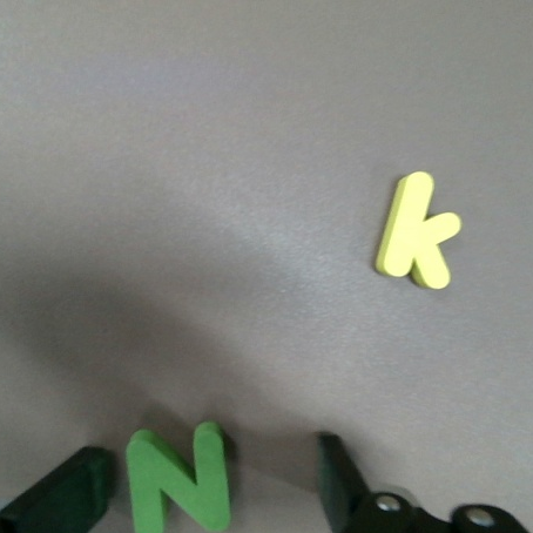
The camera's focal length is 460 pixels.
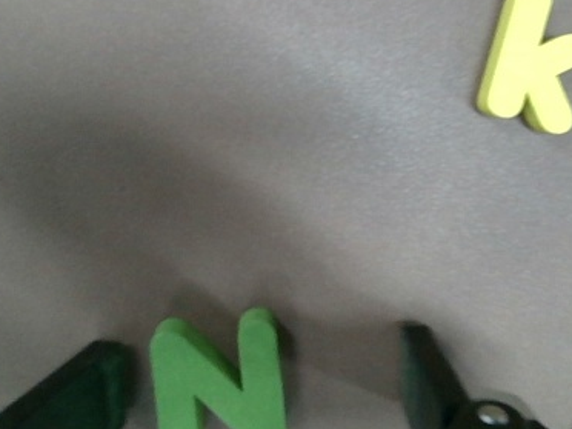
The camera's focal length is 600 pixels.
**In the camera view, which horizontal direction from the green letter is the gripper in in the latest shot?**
right

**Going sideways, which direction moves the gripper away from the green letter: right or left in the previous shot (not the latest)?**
right

